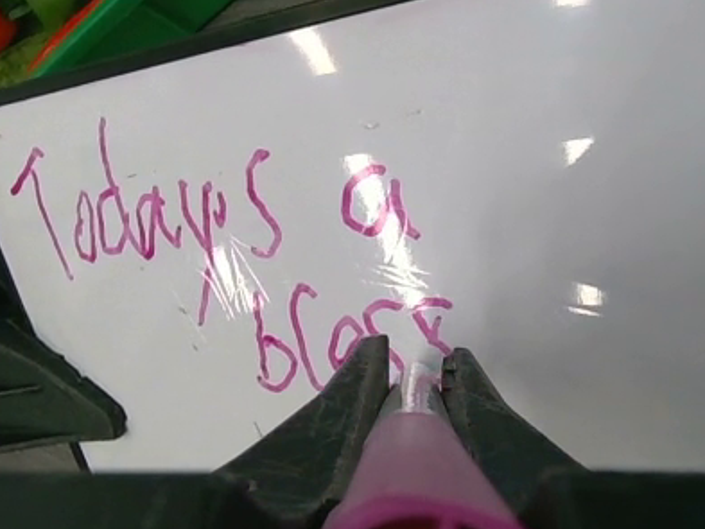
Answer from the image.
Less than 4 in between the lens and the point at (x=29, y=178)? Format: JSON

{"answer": false}

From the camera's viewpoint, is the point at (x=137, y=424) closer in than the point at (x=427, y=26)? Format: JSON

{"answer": false}

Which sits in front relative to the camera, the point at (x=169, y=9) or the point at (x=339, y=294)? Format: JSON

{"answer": "point at (x=339, y=294)"}

